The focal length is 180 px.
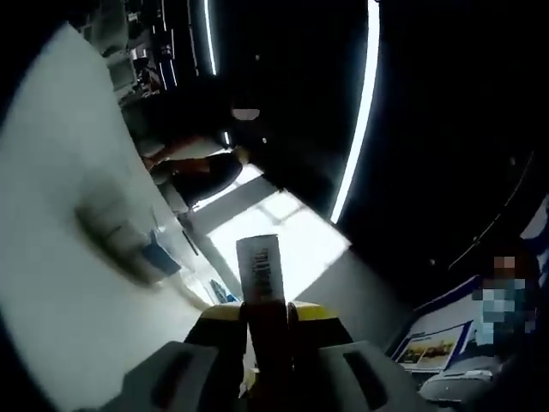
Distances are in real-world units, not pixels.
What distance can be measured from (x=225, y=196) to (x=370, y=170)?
2949 millimetres

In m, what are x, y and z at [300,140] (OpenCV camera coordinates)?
(0.498, -1.319, 2.921)

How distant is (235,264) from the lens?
284.6cm

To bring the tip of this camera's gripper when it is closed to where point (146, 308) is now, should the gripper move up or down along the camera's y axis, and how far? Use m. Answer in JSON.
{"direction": "down", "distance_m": 0.071}

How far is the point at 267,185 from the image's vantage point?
158.54 inches

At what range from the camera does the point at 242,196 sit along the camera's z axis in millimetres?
3869

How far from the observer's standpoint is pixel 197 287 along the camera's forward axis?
0.487m

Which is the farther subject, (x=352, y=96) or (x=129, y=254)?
(x=352, y=96)

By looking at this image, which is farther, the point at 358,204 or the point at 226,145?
the point at 226,145

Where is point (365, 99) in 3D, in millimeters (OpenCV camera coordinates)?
(843, -1053, 1212)

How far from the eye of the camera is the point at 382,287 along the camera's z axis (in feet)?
7.512

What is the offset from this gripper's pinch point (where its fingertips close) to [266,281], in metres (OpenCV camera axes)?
(-0.001, -0.011, -0.018)

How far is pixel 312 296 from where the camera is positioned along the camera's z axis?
2.385 m

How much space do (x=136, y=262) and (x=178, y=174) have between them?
48.93 inches

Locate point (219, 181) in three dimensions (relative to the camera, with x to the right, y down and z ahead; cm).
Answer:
(-43.3, -28.8, 143.2)

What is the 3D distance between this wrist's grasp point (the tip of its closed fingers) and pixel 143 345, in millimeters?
152

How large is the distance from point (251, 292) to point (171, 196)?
1.403 meters

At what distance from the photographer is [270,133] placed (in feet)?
11.141

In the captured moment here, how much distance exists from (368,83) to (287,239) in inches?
101.41

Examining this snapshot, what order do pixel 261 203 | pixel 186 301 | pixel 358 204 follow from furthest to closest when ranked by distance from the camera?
pixel 261 203, pixel 358 204, pixel 186 301

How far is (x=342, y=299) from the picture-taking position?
7.474 feet

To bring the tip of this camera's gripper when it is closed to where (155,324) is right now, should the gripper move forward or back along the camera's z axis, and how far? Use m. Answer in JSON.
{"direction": "forward", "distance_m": 0.045}

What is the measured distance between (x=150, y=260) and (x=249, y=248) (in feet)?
0.647

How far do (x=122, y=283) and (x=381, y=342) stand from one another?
2.872 m

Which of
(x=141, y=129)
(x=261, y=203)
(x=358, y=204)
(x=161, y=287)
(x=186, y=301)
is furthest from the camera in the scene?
(x=261, y=203)

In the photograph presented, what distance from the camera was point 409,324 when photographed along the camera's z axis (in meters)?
1.787

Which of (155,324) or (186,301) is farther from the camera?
(186,301)
